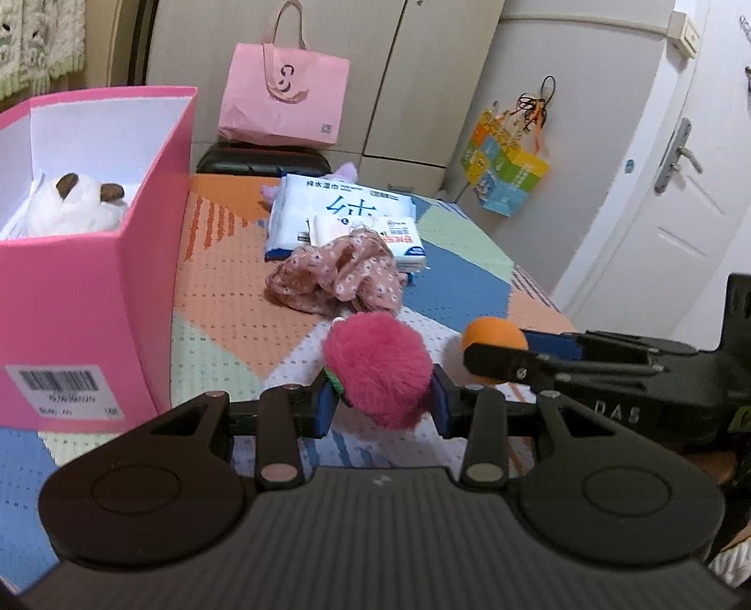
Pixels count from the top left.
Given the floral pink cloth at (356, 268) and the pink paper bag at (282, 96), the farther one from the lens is the pink paper bag.
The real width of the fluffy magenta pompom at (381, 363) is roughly 4.5 cm.
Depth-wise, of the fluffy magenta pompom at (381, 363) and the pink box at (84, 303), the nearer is the pink box.
